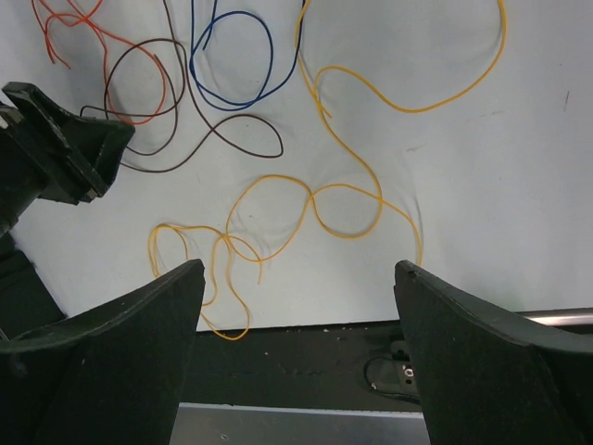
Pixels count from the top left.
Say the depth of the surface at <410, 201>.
0.303m
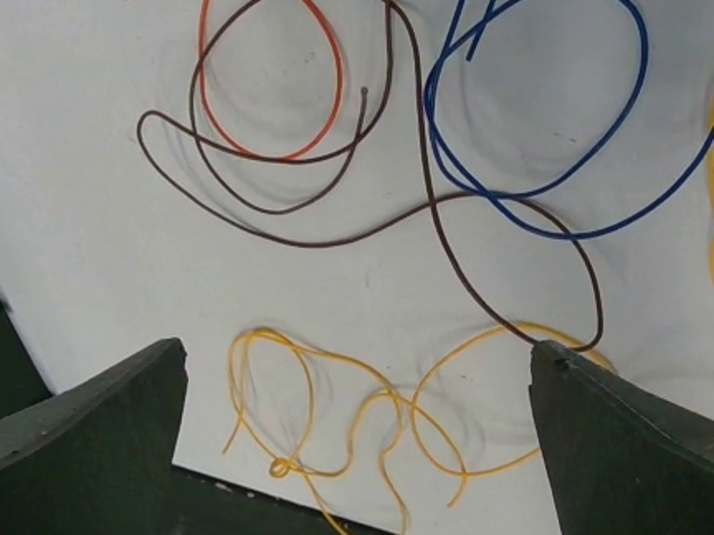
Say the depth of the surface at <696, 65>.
0.191m
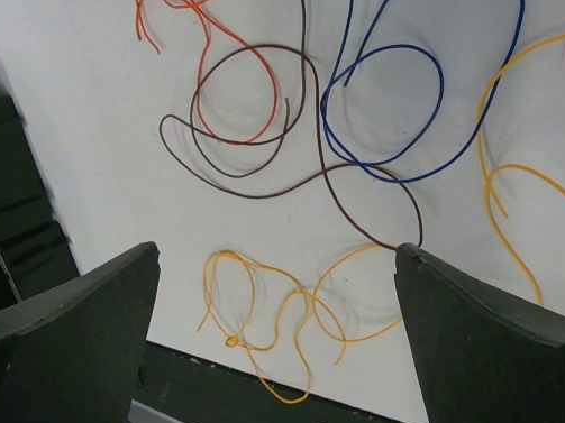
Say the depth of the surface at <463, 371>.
0.095m
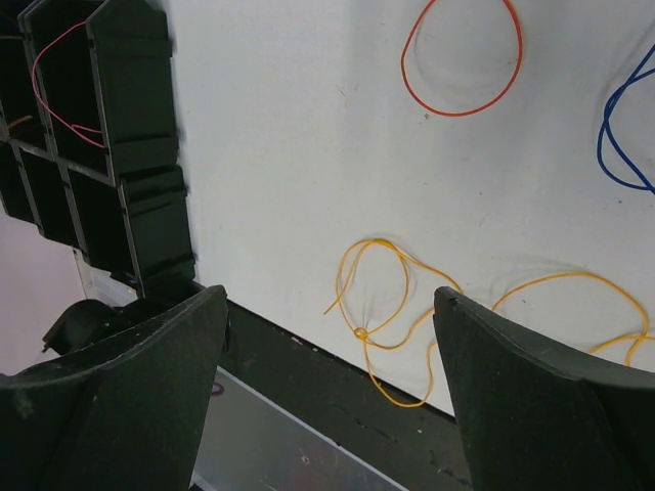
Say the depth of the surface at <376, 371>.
0.387m
